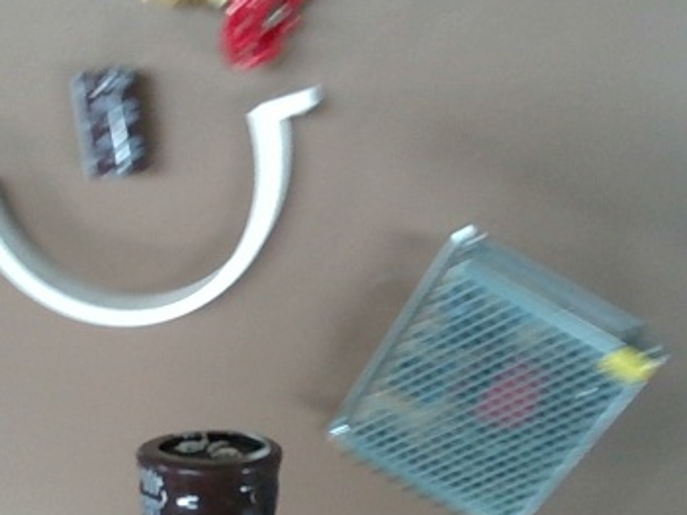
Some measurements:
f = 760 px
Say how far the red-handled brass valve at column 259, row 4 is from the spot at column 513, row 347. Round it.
18 cm.
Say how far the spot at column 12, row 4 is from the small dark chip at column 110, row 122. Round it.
8 cm.
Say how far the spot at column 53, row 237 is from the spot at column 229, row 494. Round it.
29 cm.
